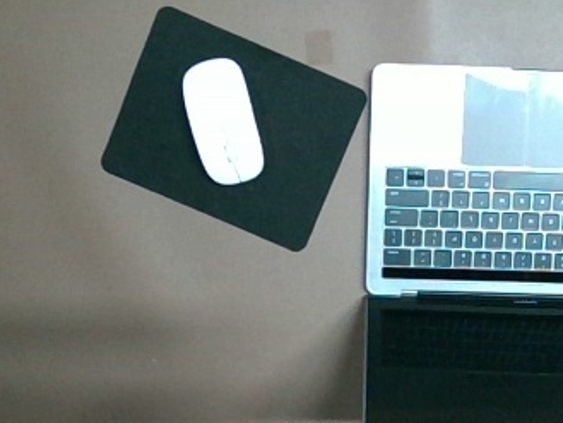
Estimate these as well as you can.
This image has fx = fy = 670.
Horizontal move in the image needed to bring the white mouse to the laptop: right.
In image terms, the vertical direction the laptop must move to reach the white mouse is up.
